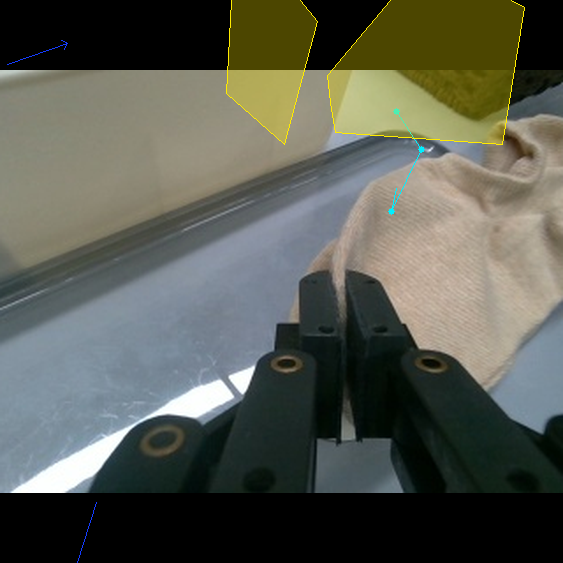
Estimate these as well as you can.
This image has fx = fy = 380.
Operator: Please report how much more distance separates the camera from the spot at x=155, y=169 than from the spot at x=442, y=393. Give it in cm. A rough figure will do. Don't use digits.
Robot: nine centimetres
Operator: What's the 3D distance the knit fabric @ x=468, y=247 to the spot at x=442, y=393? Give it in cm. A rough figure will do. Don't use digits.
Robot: nine centimetres
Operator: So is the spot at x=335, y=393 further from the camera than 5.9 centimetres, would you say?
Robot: yes
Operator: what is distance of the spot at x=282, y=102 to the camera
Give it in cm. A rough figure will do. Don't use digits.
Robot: sixteen centimetres
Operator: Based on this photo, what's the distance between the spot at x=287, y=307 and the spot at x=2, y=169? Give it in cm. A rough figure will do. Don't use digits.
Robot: ten centimetres
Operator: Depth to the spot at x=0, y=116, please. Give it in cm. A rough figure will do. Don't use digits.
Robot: ten centimetres
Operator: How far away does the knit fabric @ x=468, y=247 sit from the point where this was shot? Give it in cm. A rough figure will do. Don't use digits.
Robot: fourteen centimetres
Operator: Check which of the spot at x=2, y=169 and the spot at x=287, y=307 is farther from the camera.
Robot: the spot at x=287, y=307
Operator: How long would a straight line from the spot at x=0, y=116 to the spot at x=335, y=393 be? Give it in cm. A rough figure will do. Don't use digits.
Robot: eleven centimetres
